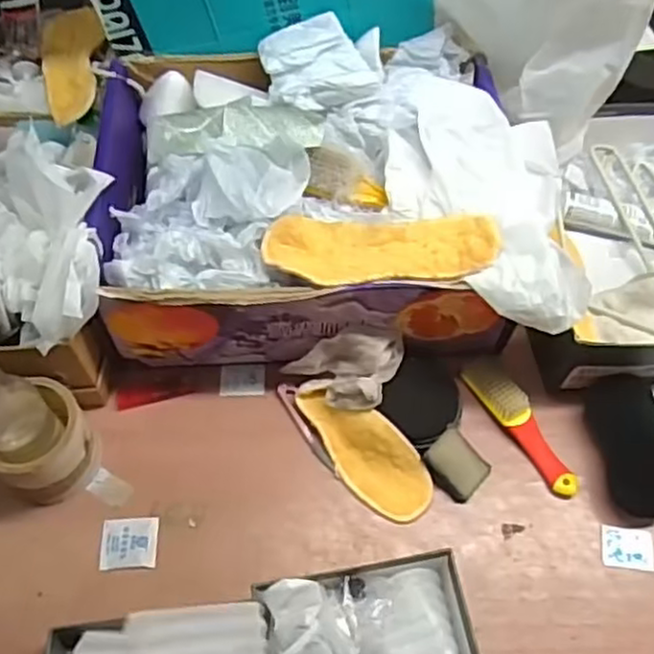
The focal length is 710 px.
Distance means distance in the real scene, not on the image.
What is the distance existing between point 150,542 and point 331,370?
229 mm

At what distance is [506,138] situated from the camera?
0.650 m

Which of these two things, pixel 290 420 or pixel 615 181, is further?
pixel 615 181

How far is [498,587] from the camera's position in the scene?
61.3cm

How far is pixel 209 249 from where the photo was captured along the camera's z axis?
0.616m

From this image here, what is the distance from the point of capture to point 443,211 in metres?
0.644

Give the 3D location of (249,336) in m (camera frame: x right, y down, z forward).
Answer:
(-0.073, 0.009, 0.673)

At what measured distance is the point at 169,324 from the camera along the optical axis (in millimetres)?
660

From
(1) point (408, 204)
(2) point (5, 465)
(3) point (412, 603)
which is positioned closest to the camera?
(3) point (412, 603)

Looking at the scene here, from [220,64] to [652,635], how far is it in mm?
696

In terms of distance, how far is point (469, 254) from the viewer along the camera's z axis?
24.31 inches

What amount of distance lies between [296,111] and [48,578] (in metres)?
0.485

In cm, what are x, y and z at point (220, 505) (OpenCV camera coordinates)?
(-9.9, 16.5, 65.0)

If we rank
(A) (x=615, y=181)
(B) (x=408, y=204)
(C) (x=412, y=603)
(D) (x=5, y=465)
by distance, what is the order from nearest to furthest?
1. (C) (x=412, y=603)
2. (D) (x=5, y=465)
3. (B) (x=408, y=204)
4. (A) (x=615, y=181)

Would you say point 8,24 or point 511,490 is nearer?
point 511,490

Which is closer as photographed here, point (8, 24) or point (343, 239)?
point (343, 239)

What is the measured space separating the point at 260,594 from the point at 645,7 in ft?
2.003

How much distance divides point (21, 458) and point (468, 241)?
43.2 centimetres

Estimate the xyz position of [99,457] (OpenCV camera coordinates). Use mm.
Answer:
(-218, 125, 677)

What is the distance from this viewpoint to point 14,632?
595 mm

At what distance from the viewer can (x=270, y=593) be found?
521mm

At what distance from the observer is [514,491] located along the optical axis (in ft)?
2.167

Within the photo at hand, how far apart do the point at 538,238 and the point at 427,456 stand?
220 millimetres
